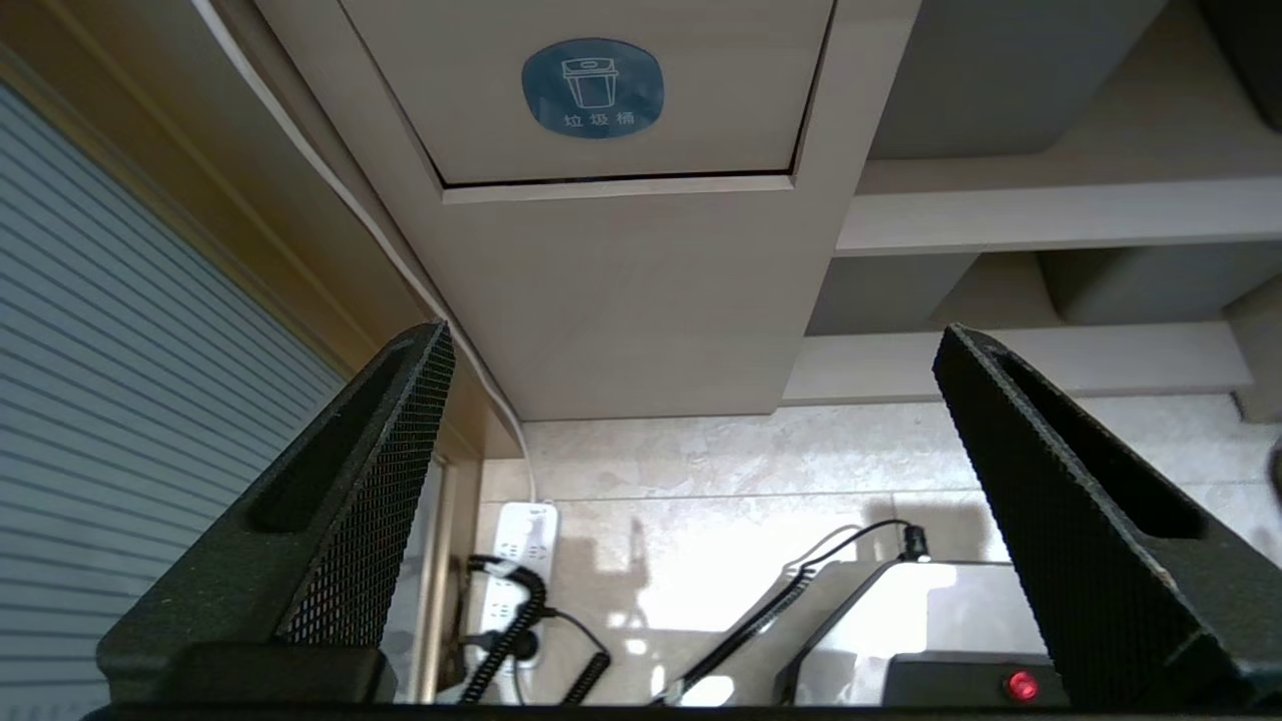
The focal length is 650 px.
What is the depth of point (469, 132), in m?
0.48
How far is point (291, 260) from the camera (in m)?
0.50
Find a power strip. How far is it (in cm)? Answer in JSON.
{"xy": [527, 529], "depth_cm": 96.4}
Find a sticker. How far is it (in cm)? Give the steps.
Pixel: (589, 78)
Edge pixels: (523, 89), (662, 89)
Span in pixels = 662 - 523 = 139 px
True span ≈ 9.6 cm
Distance = focal length · true span / span in pixels = 650 · 9.6 / 139 = 44.9 cm
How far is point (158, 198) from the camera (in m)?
0.39
